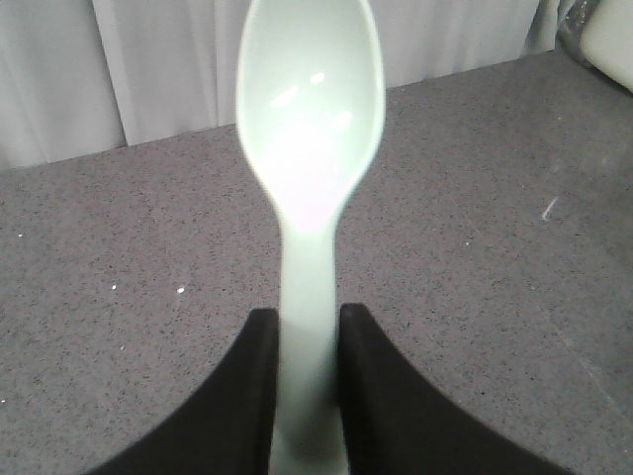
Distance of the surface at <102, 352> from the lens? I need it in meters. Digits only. 0.501
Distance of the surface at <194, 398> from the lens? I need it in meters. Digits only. 0.078
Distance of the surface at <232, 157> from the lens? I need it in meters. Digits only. 0.691
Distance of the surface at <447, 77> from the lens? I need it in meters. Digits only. 0.842
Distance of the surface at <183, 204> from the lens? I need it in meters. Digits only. 0.632
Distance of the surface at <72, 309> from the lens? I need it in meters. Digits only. 0.529
